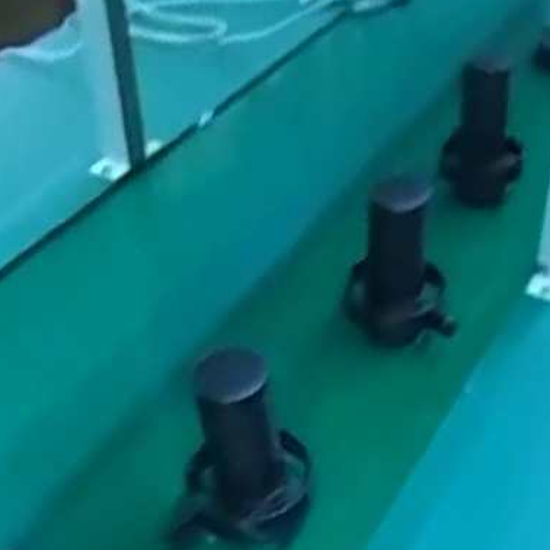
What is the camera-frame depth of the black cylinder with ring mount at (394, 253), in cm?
91.7
